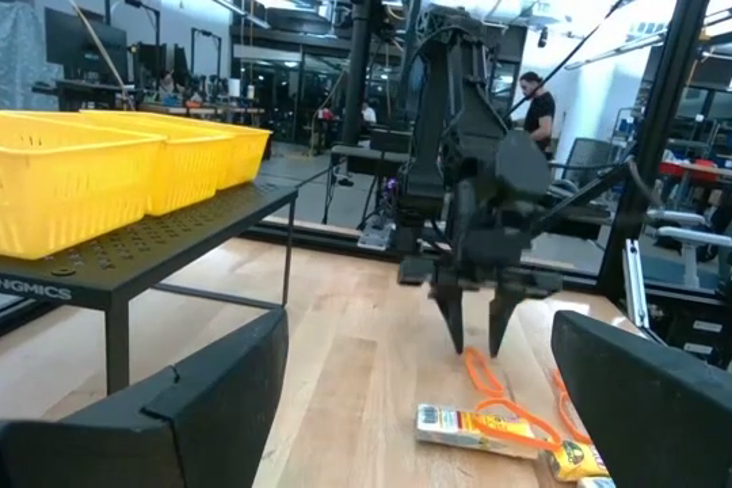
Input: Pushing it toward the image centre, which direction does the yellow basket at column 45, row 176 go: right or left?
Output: right
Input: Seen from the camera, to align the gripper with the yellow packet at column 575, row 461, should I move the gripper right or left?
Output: right
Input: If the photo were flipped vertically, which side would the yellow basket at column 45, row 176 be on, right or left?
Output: left
